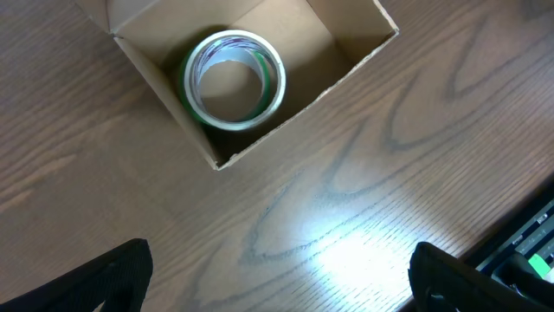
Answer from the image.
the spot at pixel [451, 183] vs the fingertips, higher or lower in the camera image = higher
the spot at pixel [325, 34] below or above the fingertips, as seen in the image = above
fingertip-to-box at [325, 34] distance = 0.300 metres
